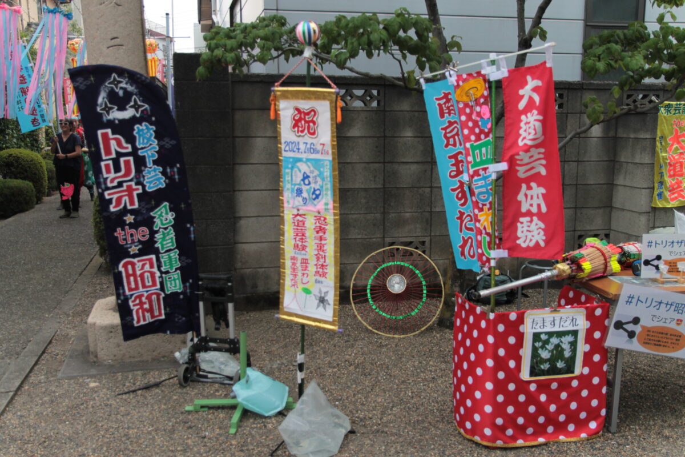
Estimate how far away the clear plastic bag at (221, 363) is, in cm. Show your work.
Endpoints: (198, 357), (239, 367)
True span ≈ 36.9 cm
Span in the image = √((239 - 198)² + (367 - 357)²) = 42 px
Focal length ≈ 590 px
Distance from the camera = focal length · true span / span in the image = 590 · 36.9 / 42 = 518.4 cm
